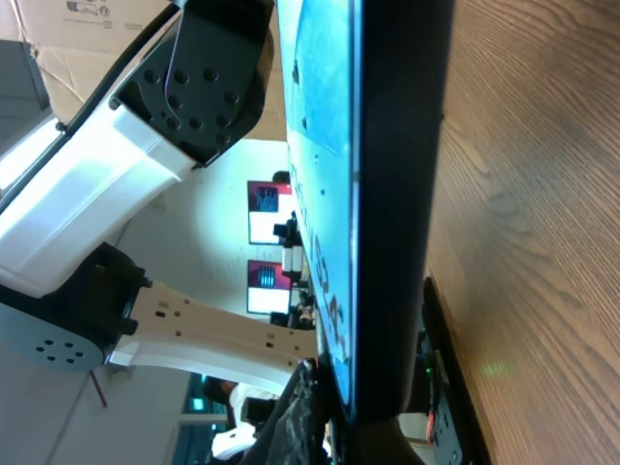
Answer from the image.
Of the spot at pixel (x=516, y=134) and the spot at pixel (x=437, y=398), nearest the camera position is the spot at pixel (x=516, y=134).
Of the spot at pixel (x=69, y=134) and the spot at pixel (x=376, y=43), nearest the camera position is the spot at pixel (x=376, y=43).
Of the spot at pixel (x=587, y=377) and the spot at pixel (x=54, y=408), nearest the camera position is the spot at pixel (x=587, y=377).
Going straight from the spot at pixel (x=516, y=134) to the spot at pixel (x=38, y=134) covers 3231 mm.
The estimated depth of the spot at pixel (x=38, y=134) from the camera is 2874 mm.
